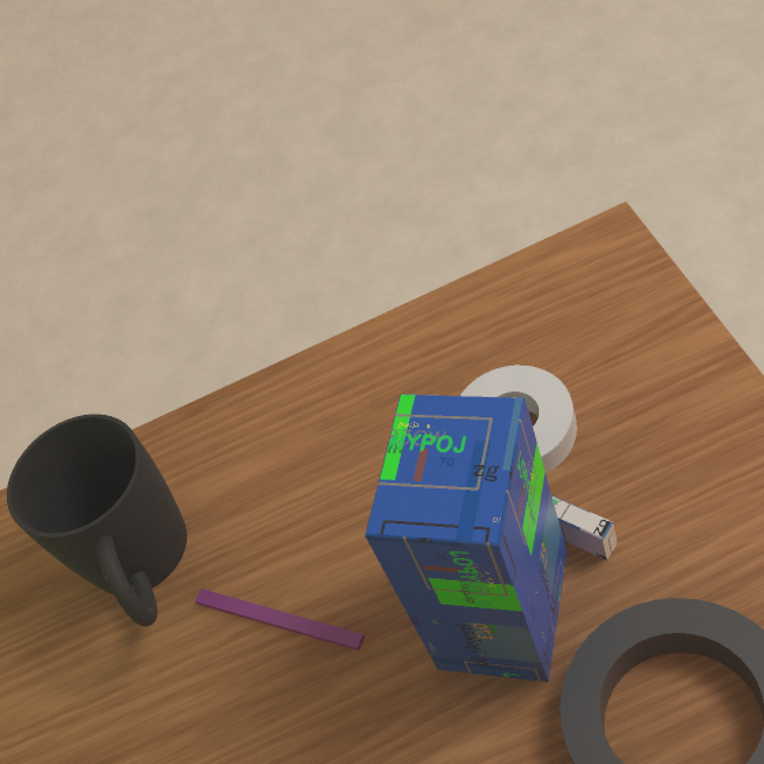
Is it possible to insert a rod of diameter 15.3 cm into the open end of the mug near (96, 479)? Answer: Nope.
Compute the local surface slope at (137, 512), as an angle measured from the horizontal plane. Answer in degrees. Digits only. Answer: 88
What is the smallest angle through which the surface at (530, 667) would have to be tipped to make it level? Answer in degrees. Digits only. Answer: 90
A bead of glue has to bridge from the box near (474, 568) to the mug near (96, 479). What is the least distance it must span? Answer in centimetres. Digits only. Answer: 15.3
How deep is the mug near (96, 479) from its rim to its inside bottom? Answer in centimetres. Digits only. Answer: 8.0
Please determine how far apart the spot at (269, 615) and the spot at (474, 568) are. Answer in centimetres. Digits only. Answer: 19.1
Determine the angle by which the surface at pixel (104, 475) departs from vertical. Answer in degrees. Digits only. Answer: 6
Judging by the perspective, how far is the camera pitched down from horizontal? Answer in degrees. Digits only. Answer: 51
